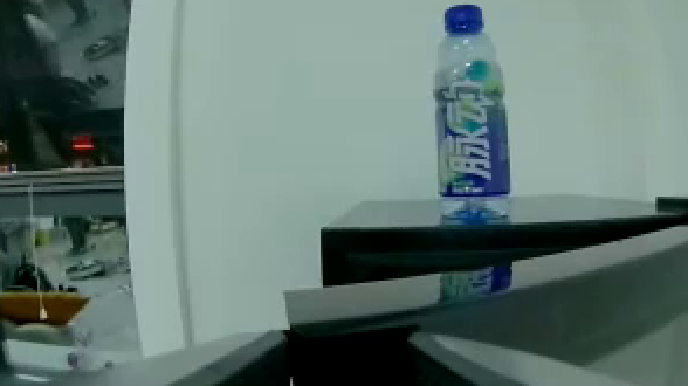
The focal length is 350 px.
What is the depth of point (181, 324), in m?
0.589
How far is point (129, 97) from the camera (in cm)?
59.5
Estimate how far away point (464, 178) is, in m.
0.315
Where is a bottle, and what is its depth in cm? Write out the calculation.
Pixel: (469, 76)
Opposite edges: (435, 115), (503, 111)
Span in pixels = √((503 − 435)² + (115 − 111)²) = 68 px
Actual span ≈ 6.4 cm
Distance from the camera = focal length × actual span / span in pixels = 350 × 6.4 / 68 = 32.9 cm
